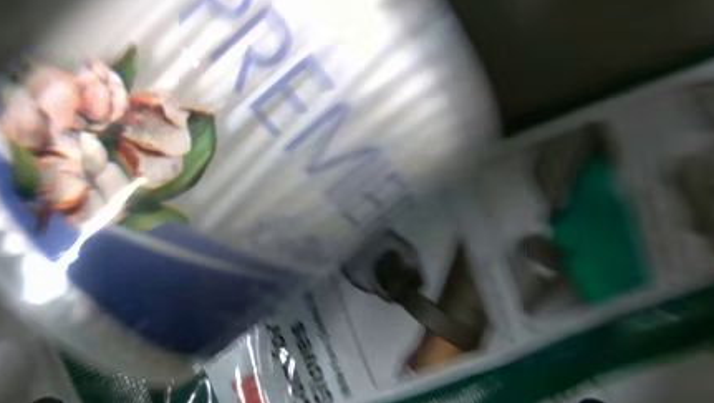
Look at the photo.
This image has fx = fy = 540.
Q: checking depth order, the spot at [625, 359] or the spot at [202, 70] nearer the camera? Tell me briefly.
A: The spot at [202, 70], I think.
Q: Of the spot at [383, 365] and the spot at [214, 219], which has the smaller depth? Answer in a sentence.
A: The spot at [214, 219] is the nearer one.
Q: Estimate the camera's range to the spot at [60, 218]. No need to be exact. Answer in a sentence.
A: It's about 9 centimetres away.
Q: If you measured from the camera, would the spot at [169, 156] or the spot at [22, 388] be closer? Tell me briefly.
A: the spot at [169, 156]
